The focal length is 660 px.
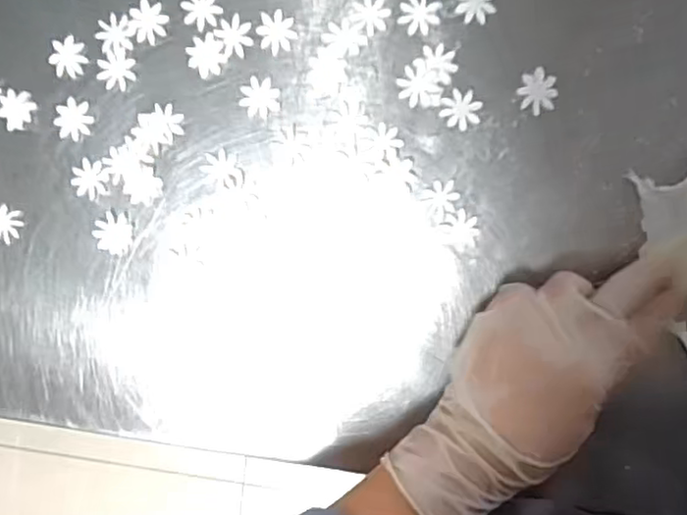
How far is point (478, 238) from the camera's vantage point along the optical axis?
35.5 cm

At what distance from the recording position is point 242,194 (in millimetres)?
364

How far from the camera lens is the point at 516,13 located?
0.345 metres

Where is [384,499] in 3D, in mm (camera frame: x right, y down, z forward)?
(19, 113, 299)

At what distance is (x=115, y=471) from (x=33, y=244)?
132.5 centimetres

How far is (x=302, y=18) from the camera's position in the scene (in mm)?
355

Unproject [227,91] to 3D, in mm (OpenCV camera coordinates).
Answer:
(-62, -88, 360)

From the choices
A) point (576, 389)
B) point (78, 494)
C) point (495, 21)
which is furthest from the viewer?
point (78, 494)

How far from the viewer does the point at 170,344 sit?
381mm

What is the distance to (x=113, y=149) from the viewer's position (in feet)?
1.204

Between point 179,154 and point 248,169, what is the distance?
0.127 feet

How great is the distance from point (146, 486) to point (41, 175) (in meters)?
1.407

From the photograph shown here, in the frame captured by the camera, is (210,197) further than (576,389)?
Yes

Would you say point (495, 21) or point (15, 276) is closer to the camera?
point (495, 21)

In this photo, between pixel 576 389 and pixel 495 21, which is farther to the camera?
pixel 495 21

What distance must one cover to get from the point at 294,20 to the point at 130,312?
0.605 feet

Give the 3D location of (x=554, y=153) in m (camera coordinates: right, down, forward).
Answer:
(0.112, -0.054, 0.350)

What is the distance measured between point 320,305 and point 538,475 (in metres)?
0.145

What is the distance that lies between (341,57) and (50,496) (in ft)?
4.651

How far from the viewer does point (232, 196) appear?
36.5 cm

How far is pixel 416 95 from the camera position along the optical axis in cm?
35.1

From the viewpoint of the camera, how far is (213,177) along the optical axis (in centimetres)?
36.5

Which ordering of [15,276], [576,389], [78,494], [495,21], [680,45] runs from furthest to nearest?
[78,494], [680,45], [15,276], [495,21], [576,389]
